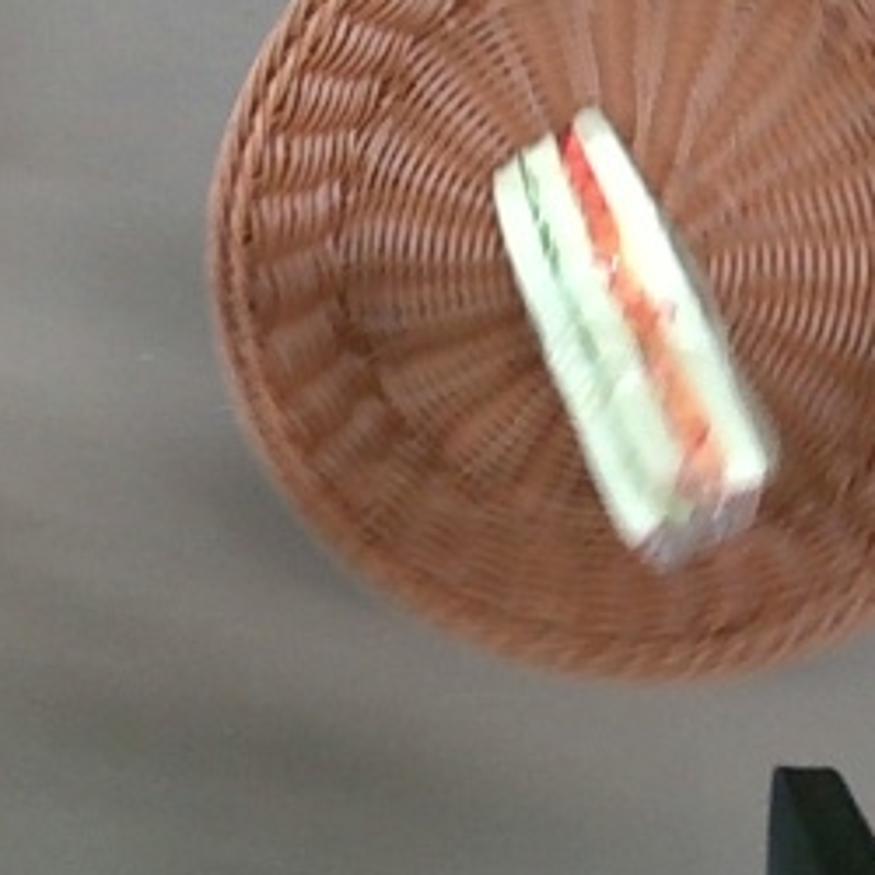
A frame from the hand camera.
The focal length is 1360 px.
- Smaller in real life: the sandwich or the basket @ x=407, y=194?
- the sandwich
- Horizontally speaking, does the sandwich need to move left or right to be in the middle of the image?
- left
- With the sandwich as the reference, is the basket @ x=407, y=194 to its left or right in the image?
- left
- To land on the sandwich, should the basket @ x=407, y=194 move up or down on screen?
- down
